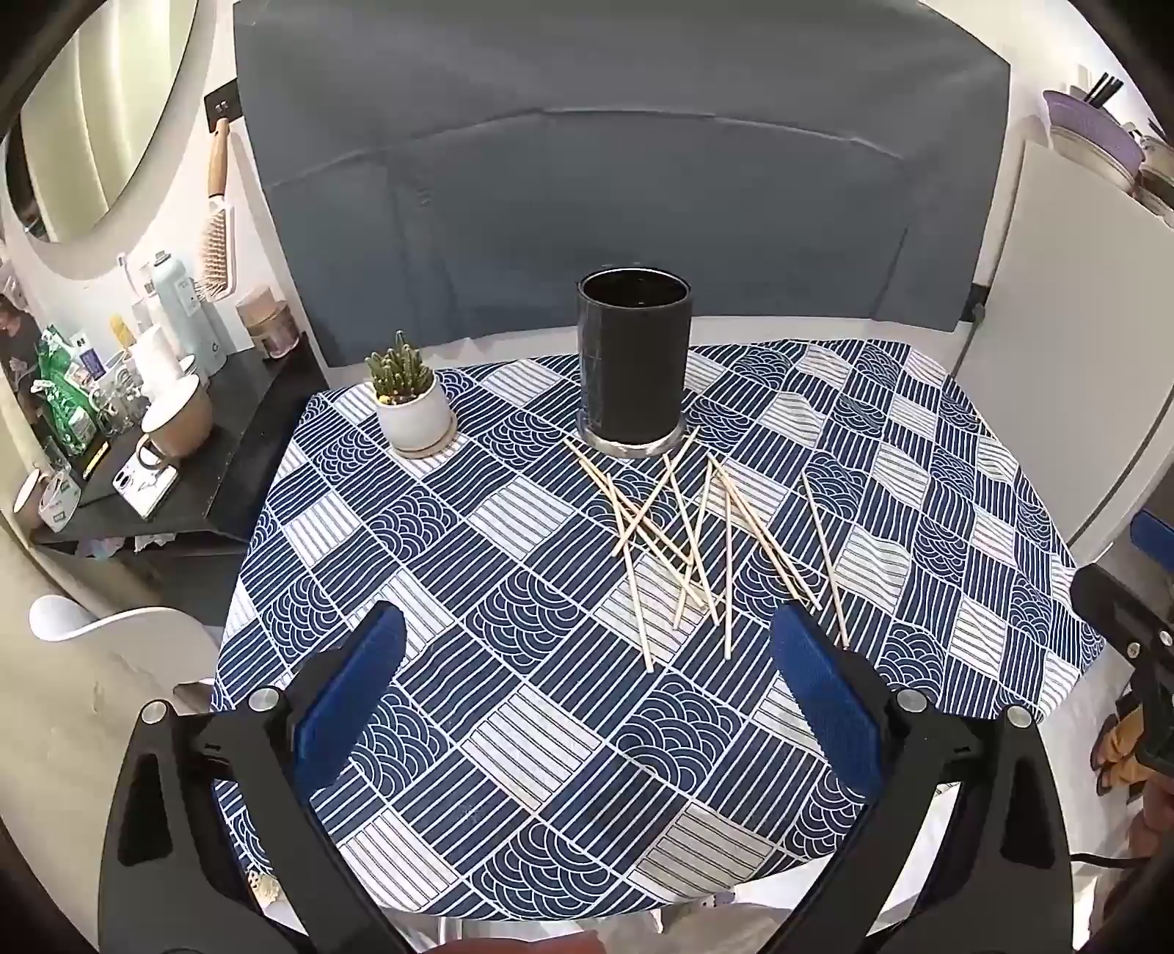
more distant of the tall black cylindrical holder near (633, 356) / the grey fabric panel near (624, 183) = grey fabric panel
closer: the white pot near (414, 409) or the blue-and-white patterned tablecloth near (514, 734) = blue-and-white patterned tablecloth
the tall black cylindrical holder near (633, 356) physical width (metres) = 0.10
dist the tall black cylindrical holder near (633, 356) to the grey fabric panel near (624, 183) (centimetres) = 28
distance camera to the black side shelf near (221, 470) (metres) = 0.38
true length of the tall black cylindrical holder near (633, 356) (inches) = 8
